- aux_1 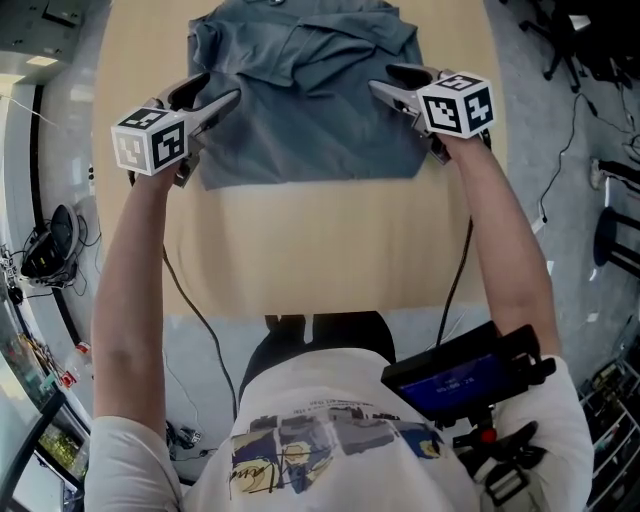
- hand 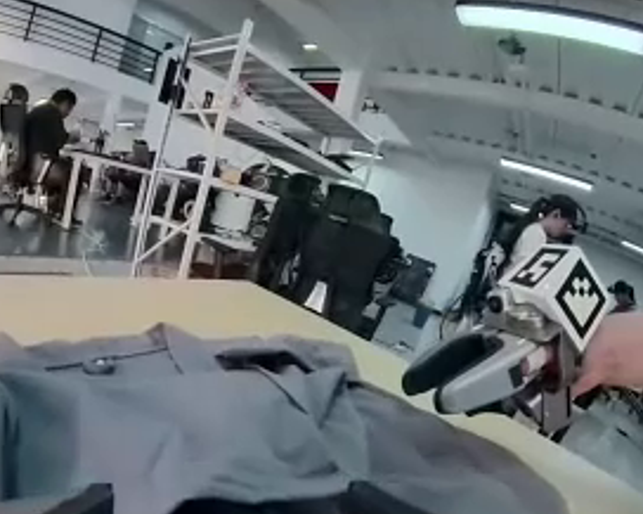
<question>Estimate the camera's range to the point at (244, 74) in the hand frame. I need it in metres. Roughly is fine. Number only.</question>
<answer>2.5</answer>
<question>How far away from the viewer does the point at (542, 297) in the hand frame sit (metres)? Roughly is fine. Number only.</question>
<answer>0.3</answer>
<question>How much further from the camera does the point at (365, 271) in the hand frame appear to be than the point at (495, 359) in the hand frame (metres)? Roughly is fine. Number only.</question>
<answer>1.6</answer>
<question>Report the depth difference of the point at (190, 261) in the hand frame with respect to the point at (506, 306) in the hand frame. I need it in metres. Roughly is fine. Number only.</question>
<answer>1.8</answer>
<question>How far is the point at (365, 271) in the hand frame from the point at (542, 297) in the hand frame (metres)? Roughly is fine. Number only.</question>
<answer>1.6</answer>
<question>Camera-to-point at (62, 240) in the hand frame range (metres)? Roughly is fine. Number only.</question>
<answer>2.4</answer>
